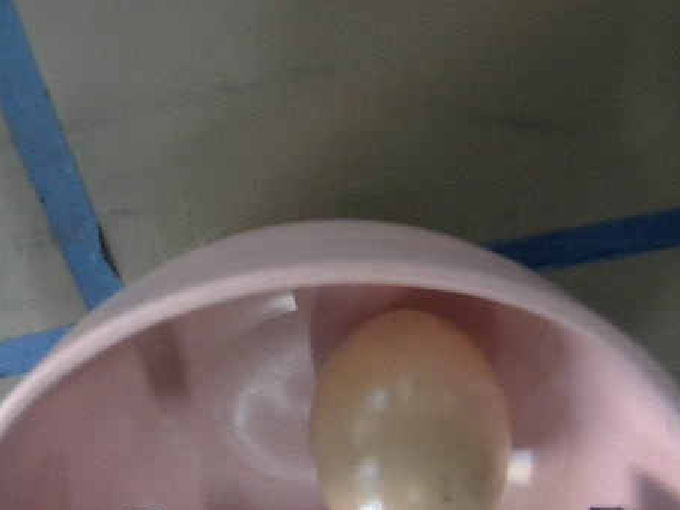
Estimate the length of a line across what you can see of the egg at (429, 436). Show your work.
Physical size: about 4.1 cm
Edges: (310, 436), (509, 436)
Apparent size = 509 - 310 = 199 px
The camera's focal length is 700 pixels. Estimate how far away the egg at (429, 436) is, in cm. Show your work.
Distance = focal length * physical size / apparent size = 700 * 4.1 / 199 = 14.4 cm
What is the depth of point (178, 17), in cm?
12.7
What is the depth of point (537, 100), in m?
0.139
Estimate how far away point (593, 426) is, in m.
0.140
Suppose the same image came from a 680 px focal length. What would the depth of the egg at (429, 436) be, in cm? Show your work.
Distance = focal length * physical size / apparent size = 680 * 4.1 / 199 = 14.0 cm
